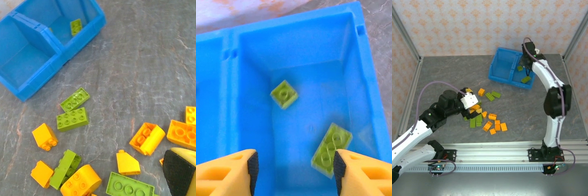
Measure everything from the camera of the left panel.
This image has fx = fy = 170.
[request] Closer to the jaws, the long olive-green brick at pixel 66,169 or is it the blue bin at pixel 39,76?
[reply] the long olive-green brick
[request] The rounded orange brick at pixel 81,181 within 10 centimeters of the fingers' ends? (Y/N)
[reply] N
